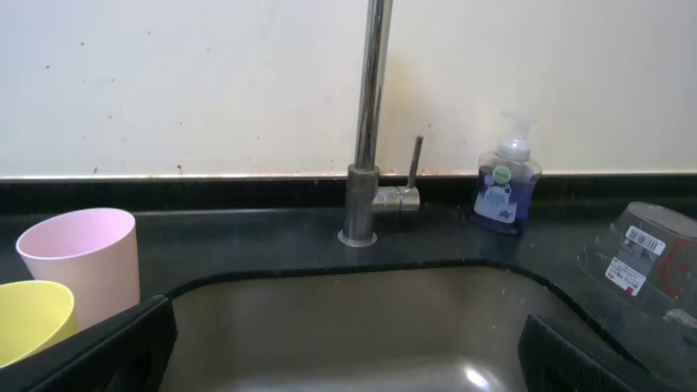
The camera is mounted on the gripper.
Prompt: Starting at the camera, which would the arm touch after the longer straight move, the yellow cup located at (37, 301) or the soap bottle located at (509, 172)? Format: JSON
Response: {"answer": "the soap bottle"}

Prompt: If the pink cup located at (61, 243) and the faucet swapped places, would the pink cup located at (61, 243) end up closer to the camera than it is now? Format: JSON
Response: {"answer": "no"}

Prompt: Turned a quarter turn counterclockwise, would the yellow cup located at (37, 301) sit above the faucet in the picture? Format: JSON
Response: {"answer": "no"}

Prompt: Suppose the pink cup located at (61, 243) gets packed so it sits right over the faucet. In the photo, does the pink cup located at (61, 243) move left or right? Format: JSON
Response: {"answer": "right"}

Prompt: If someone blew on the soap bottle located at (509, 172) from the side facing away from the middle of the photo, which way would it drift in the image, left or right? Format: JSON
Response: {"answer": "left"}

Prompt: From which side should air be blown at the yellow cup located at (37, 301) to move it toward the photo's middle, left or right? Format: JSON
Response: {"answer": "left"}

